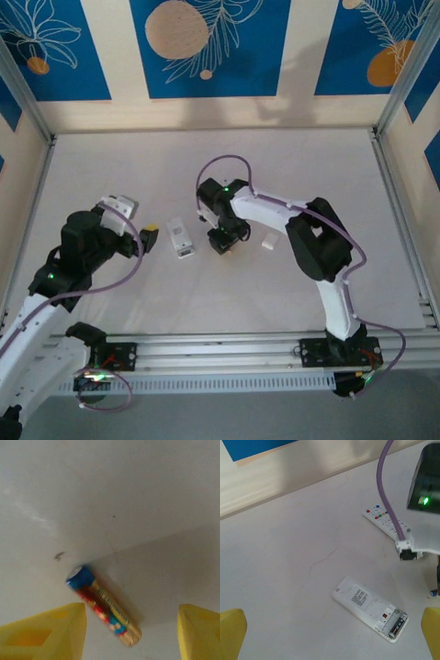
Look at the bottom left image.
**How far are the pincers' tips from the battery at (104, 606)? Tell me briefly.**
Distance is 1.2 cm.

